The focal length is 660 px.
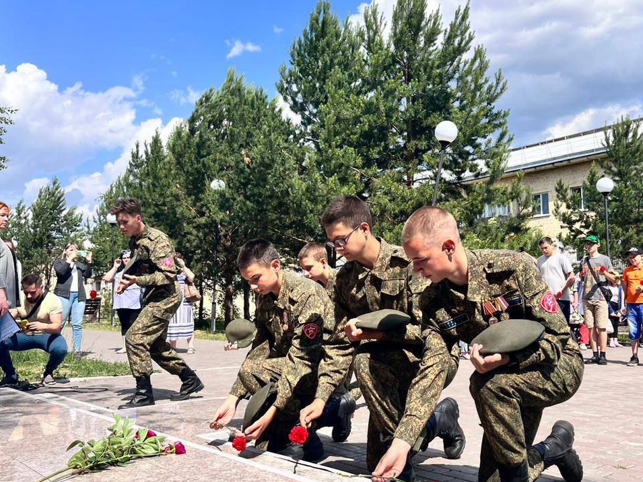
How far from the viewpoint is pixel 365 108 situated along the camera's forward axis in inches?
871

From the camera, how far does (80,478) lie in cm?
367

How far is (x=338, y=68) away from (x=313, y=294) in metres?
21.3

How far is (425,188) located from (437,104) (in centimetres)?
296

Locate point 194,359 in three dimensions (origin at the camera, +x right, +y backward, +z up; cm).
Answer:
(-232, -1240, -218)

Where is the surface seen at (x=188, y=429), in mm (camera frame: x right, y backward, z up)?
(-989, -5052, -1409)

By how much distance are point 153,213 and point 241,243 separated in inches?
177

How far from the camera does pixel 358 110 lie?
22117mm

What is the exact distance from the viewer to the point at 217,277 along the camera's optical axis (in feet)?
91.9

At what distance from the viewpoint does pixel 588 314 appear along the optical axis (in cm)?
1094

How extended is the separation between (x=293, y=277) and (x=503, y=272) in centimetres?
176

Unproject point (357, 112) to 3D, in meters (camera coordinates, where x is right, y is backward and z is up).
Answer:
(1.19, -22.01, 4.27)

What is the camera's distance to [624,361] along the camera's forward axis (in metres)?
11.3

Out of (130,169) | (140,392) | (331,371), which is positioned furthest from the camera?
(130,169)

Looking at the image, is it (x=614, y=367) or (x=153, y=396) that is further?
(x=614, y=367)

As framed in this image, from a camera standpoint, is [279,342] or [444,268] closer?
[444,268]

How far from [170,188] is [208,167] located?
181 cm

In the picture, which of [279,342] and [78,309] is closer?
[279,342]

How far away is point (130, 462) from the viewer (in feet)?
12.9

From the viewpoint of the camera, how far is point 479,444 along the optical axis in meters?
4.90

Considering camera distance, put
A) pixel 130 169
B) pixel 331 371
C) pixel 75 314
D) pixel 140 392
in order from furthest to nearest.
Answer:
pixel 130 169
pixel 75 314
pixel 140 392
pixel 331 371

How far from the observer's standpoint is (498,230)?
2153 centimetres

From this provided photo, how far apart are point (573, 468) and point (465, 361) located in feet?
26.5
